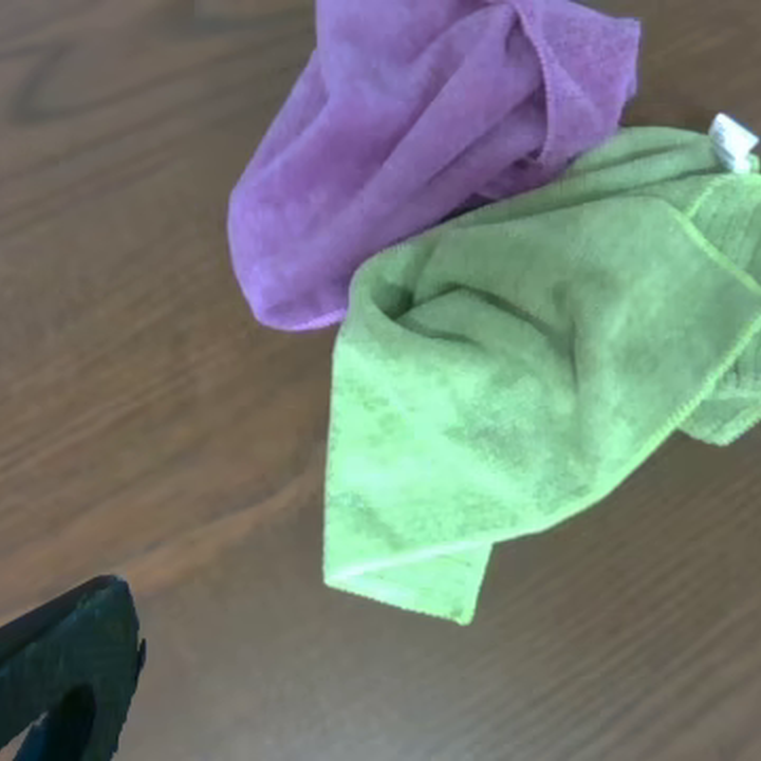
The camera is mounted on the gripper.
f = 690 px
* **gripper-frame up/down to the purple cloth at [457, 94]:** Up by 6.0cm.
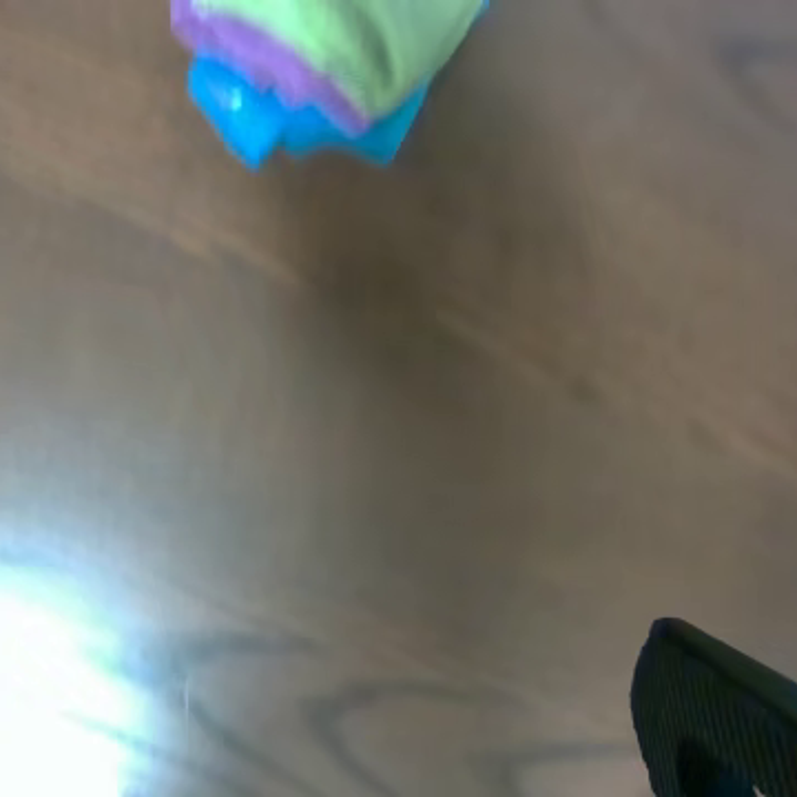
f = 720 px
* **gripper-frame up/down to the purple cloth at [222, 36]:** Up by 7.7cm.
